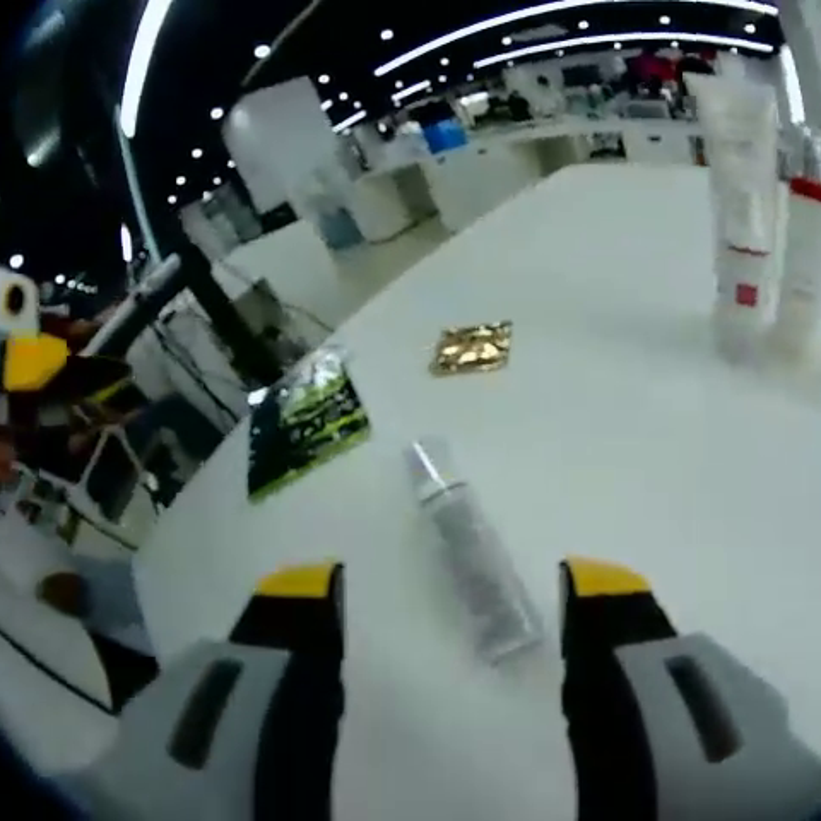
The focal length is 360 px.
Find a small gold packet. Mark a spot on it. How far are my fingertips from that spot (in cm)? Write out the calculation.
Where the fingertips would meet: at (481, 552), depth ≈ 12.8 cm
Small gold packet: at (471, 349), depth ≈ 29.0 cm
Forward = object depth - fingertip depth = 29.0 - 12.8 = 16.2 cm
Right of the fingertips ≈ 0.5 cm
Down from the fingertips ≈ -10.1 cm
Straight-line distance = √(forward² + right² + down²) = √(16.2² + 0.5² + (-10.1)²) = 19.1 cm
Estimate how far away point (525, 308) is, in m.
0.309
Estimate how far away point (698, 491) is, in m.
0.147
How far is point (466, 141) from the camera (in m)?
2.342
